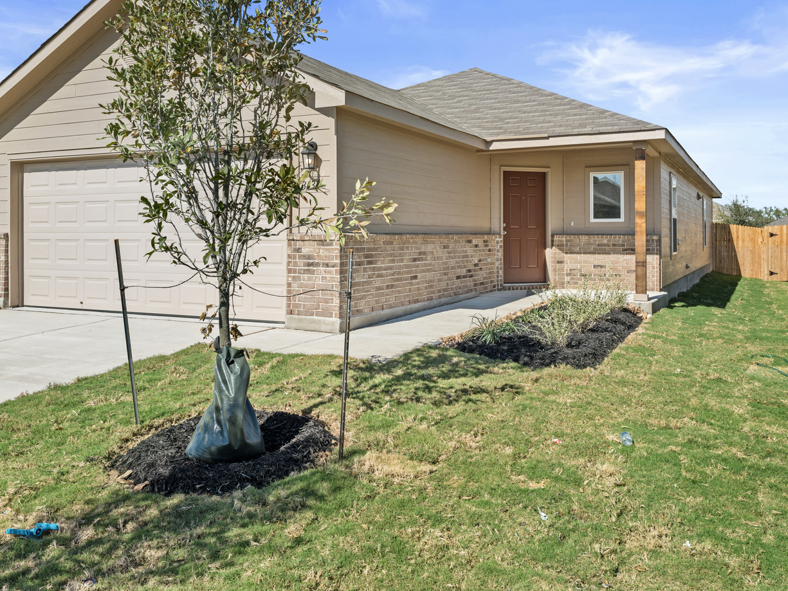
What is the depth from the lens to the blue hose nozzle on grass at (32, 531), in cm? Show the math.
Opposite edges: (7, 534), (58, 524)
Physical size parallel to the image plane ≈ 25.5 cm
Size in pixels = √((58 − 7)² + (534 − 524)²) = 52 px
Focal length ≈ 570 px
Distance from the camera = focal length × physical size / size in pixels = 570 × 25.5 / 52 = 279.5 cm
